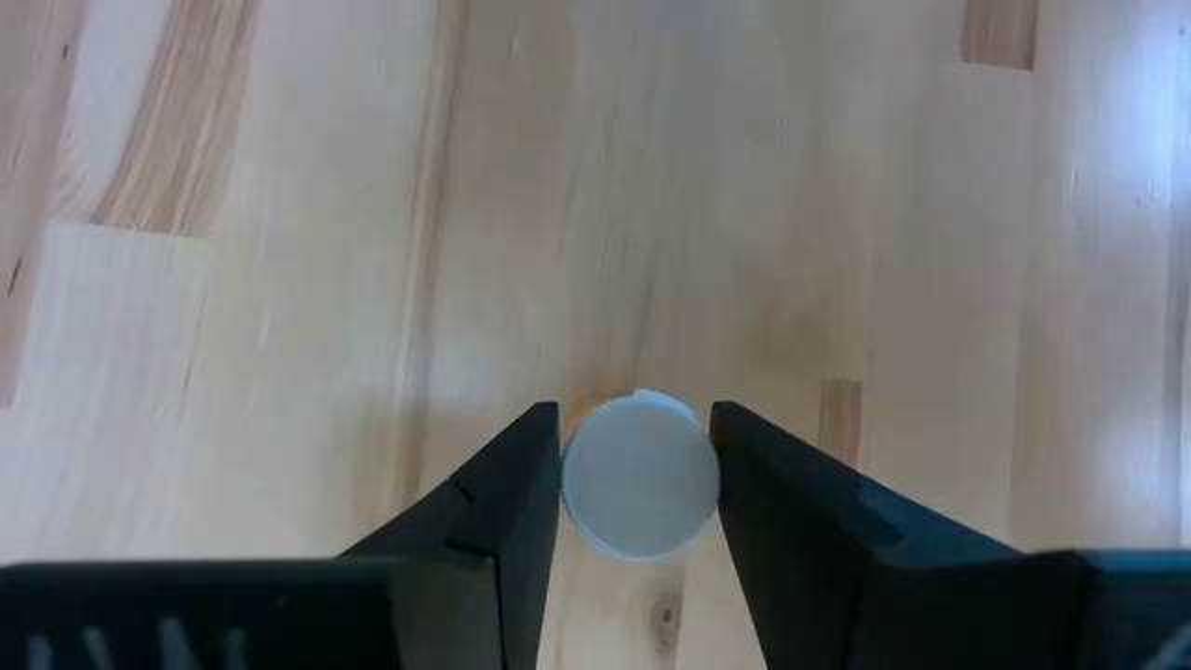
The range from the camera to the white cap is 10.0 cm.
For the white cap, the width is 2.6 cm.
